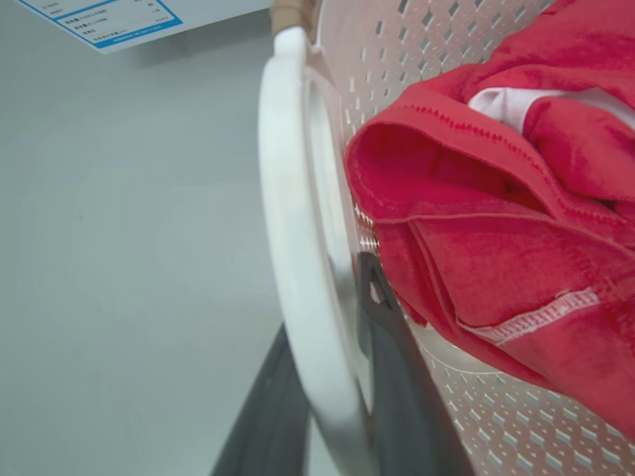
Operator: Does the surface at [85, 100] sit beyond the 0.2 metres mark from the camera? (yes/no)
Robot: yes
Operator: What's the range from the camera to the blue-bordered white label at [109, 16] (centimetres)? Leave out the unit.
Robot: 23
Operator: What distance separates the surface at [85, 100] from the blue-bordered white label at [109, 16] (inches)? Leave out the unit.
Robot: 4
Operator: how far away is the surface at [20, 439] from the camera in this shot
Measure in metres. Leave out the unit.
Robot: 0.30
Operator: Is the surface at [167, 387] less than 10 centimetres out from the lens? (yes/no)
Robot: no
